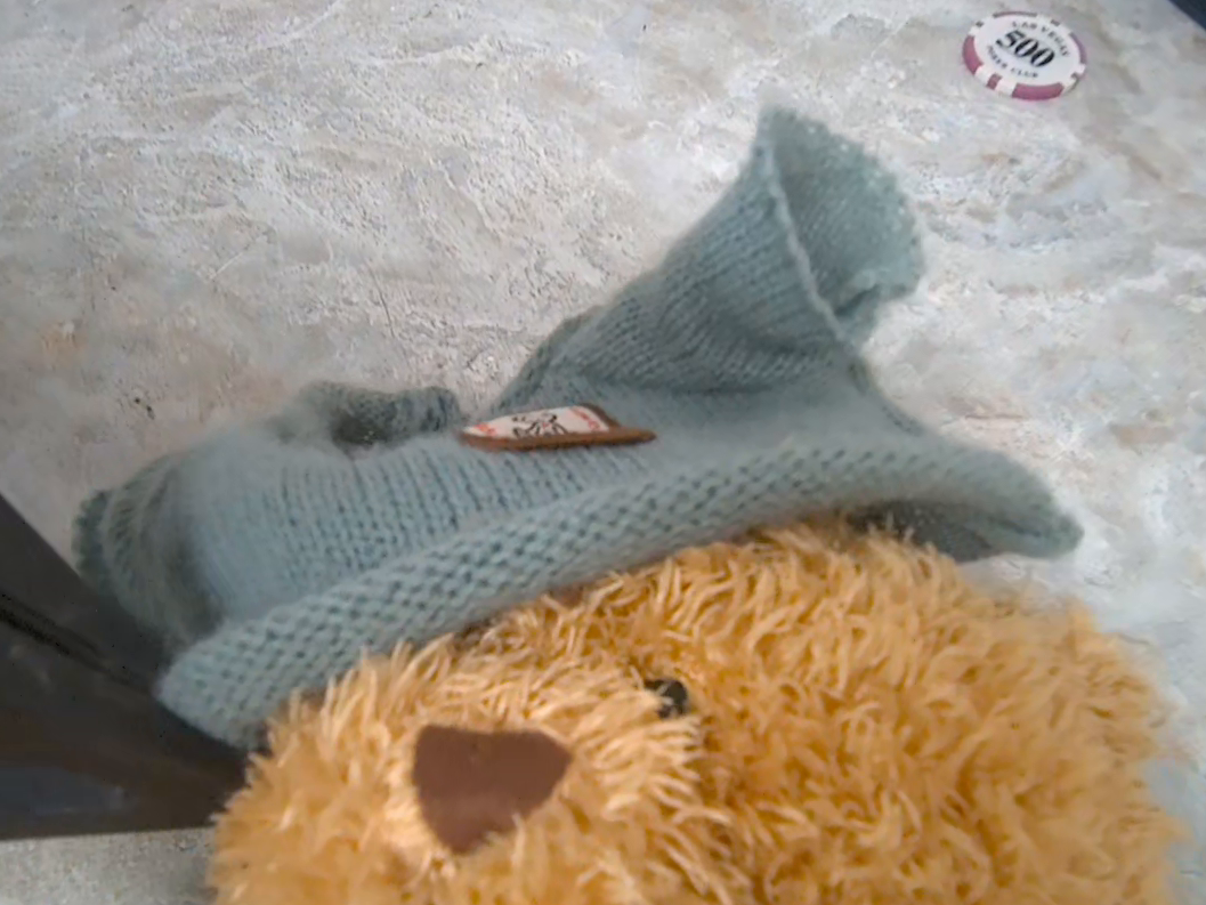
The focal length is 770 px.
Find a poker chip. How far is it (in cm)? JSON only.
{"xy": [1024, 54], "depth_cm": 26.7}
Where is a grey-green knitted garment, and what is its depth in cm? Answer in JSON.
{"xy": [331, 534], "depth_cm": 10.3}
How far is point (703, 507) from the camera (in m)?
0.097
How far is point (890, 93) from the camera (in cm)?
26.3
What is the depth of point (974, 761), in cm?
9.0
